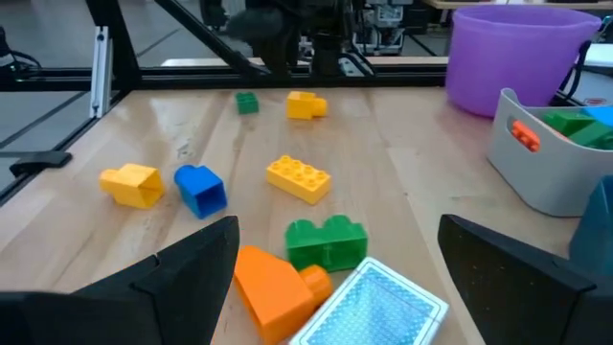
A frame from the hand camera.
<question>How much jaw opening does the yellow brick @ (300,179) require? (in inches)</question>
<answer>1.4</answer>
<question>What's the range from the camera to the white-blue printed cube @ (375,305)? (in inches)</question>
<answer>8.3</answer>
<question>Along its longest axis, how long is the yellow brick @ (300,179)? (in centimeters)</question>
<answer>7.0</answer>
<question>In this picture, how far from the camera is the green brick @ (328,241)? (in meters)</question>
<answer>0.237</answer>
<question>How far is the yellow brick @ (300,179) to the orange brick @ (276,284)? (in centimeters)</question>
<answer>12.8</answer>
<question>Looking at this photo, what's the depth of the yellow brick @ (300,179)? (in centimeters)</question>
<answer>31.6</answer>
